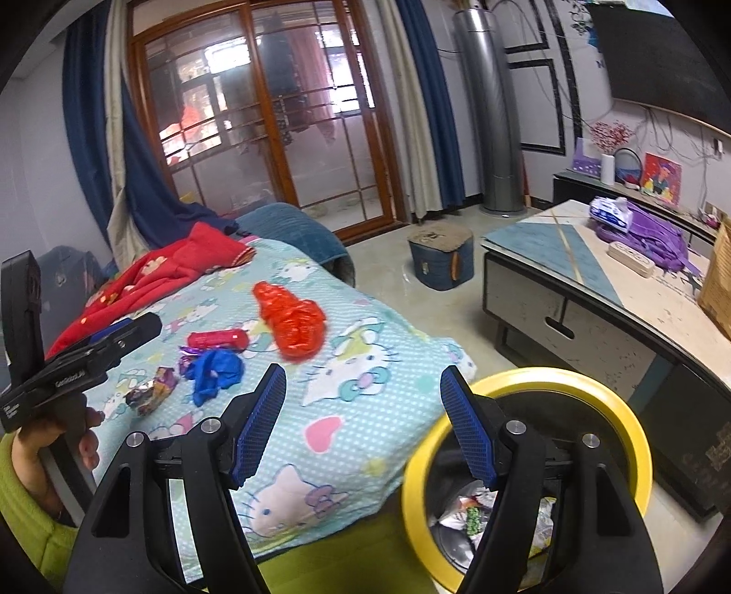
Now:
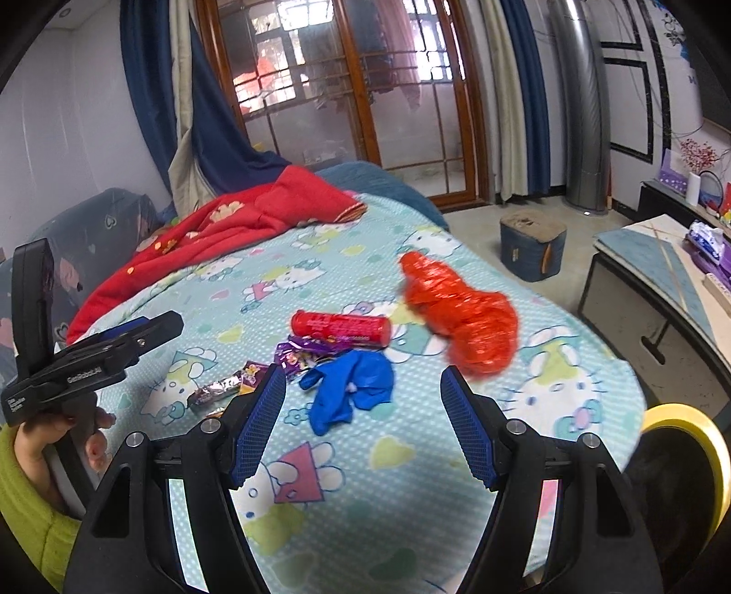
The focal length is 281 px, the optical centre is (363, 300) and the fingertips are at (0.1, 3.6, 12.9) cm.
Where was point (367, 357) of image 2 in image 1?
[218, 352]
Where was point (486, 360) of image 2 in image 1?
[289, 347]
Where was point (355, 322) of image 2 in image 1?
[220, 334]
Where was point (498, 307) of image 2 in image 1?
[301, 310]
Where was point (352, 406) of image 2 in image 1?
[217, 387]
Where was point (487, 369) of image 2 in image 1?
[294, 352]
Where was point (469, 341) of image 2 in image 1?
[280, 335]
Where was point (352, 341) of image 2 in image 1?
[220, 347]
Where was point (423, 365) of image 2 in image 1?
[263, 357]
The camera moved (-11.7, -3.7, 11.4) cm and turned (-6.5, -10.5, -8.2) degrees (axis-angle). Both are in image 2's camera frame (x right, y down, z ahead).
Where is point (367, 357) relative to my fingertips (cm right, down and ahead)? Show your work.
Match in image 1: (218, 352)
Lens distortion: too large to triangulate
Depth: about 20.3 cm
Right of the camera = (x - centre x) * depth / focal length = (367 - 363) * 20.3 / 281 = 0.3 cm
Down from the camera = (y - centre y) * depth / focal length = (357 - 300) * 20.3 / 281 = 4.1 cm
Offset = (right, down, depth) - fingertips = (0.3, 4.1, 20.3) - (0.1, 3.6, 12.9) = (0.2, 0.5, 7.4) cm
Between the fingers? no
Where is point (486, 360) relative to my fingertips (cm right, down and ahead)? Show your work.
Match in image 1: (289, 347)
Lens distortion: too large to triangulate
Depth: about 18.8 cm
Right of the camera: about 9.0 cm
Down from the camera: about 4.4 cm
Offset = (right, down, depth) - fingertips = (9.0, 4.4, 18.8) - (0.1, 3.6, 12.9) = (8.9, 0.8, 5.9) cm
Between the fingers? no
